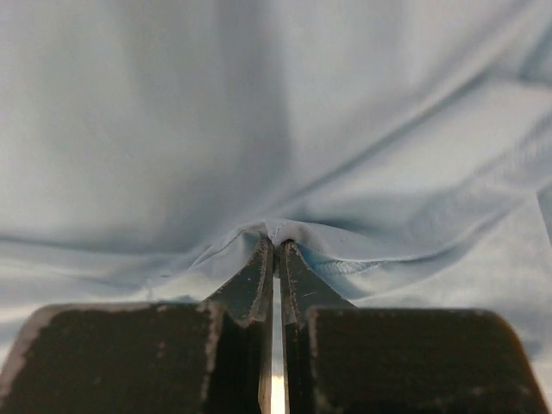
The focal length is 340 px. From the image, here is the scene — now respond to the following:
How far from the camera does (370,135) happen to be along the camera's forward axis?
162 millimetres

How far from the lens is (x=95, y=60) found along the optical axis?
168mm

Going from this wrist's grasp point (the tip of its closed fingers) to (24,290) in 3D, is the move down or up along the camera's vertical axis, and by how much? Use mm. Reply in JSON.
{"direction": "down", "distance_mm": 37}

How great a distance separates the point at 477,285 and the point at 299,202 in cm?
10.7

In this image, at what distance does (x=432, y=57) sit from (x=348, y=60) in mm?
37

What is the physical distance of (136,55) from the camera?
16.5cm

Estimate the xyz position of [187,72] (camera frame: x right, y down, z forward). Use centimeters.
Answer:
(-4.4, -6.4, 16.4)

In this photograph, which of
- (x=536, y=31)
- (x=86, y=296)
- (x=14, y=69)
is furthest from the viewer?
(x=86, y=296)

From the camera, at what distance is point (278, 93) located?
162 millimetres

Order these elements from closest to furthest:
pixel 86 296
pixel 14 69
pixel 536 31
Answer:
pixel 536 31 < pixel 14 69 < pixel 86 296

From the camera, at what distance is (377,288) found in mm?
178

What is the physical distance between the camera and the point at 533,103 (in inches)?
5.86

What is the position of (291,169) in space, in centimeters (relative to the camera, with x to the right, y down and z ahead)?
(0.6, -1.7, 17.2)

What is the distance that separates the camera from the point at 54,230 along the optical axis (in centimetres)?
19.6

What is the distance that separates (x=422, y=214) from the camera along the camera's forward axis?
169 mm

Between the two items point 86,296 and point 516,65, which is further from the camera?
point 86,296

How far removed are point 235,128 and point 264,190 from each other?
34 millimetres

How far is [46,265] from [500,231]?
252 mm

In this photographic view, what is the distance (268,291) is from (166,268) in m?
0.116

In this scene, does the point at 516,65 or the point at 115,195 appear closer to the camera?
the point at 516,65

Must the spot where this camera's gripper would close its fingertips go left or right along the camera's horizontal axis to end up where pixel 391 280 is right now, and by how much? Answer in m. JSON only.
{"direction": "right", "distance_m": 0.061}

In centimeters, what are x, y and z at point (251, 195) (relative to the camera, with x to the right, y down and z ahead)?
(-1.4, -0.4, 17.8)

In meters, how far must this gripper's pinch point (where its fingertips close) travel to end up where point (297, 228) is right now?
0.017

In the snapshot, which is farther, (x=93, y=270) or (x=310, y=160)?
(x=93, y=270)

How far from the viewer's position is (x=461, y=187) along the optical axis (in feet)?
0.538

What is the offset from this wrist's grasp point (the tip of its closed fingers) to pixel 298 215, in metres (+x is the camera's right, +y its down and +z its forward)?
(0.011, -0.011, 0.019)
